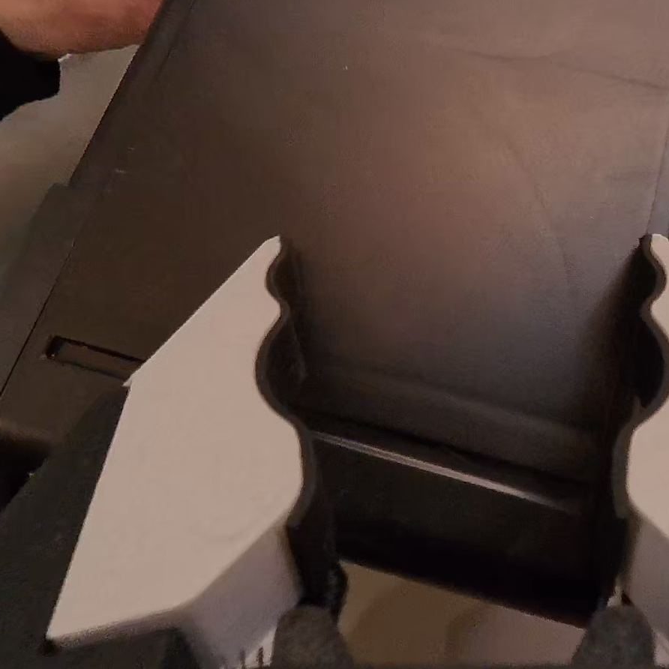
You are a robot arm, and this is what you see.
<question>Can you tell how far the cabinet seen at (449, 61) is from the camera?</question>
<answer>6.0 inches</answer>
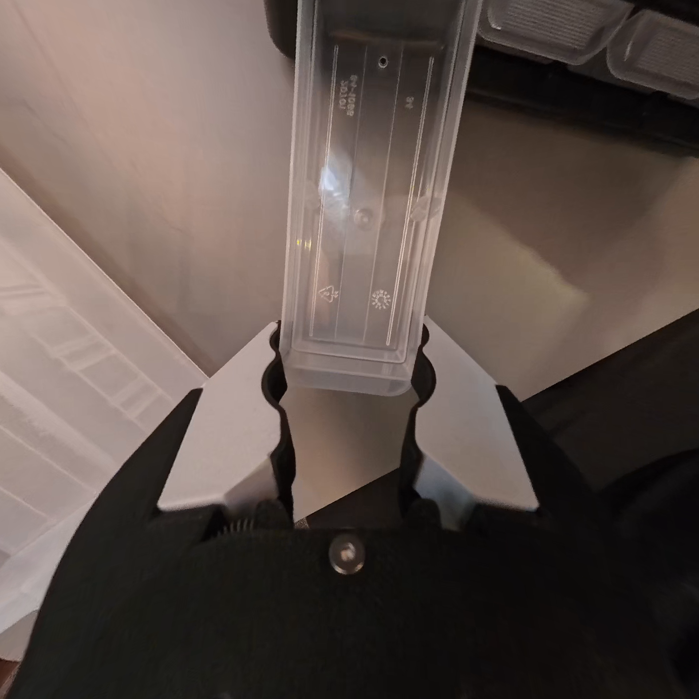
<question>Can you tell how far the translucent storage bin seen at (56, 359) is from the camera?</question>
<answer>6.5 inches</answer>
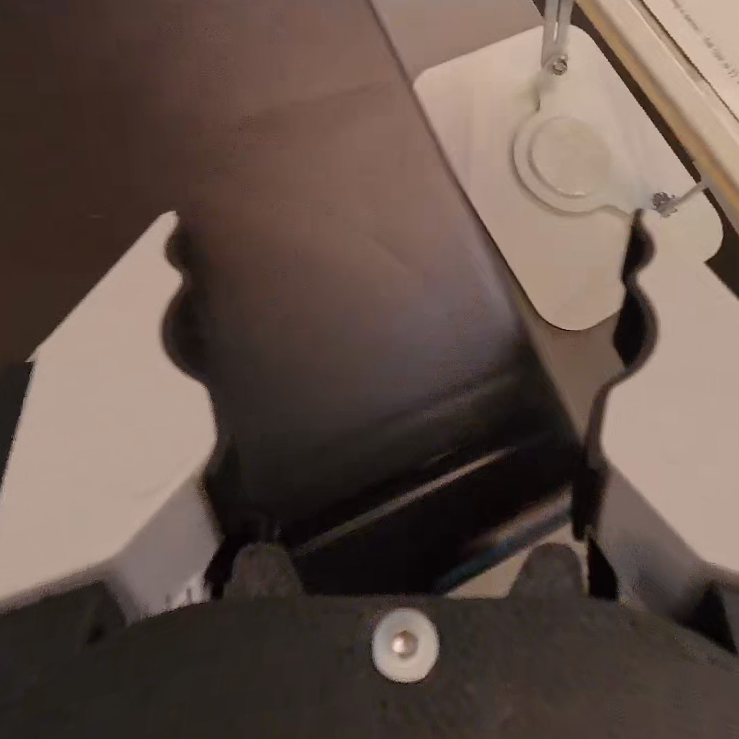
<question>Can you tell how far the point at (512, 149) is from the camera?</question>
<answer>15.1 inches</answer>
